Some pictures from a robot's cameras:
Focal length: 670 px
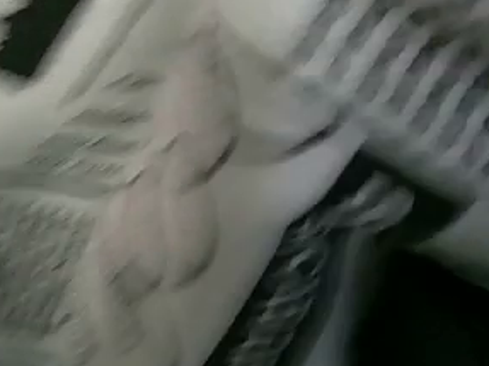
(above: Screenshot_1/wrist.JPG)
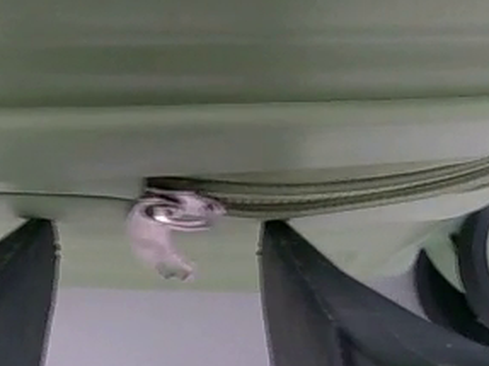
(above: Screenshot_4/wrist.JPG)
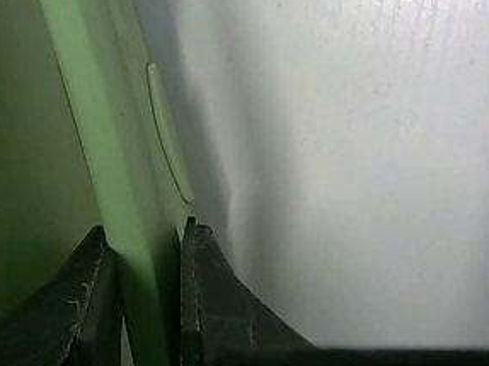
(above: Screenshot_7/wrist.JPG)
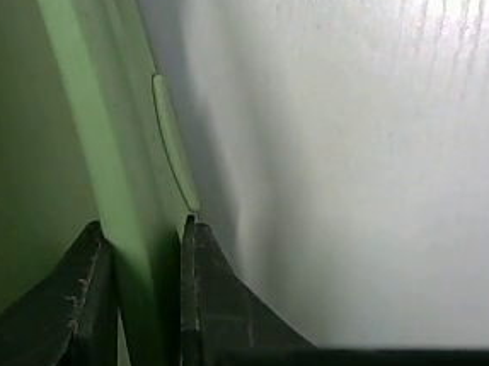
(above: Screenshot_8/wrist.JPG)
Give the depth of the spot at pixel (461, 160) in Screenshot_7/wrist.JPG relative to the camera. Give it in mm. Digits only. 182
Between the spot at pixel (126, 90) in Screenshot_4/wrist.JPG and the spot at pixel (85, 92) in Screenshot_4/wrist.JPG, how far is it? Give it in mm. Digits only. 6
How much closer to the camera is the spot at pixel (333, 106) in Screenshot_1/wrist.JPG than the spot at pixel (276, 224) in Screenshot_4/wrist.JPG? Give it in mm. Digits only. 52
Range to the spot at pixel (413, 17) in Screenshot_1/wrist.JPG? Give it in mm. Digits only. 84
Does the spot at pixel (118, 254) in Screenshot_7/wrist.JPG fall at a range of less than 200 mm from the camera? yes
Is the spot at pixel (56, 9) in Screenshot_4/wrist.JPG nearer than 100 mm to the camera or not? yes
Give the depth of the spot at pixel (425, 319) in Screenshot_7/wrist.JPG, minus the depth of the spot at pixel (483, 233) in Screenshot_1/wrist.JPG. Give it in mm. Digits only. 96
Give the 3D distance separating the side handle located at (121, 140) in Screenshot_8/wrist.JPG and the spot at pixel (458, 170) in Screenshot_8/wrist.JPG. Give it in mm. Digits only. 98
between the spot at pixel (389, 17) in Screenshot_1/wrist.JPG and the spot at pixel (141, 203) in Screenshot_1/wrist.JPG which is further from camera spot at pixel (141, 203) in Screenshot_1/wrist.JPG
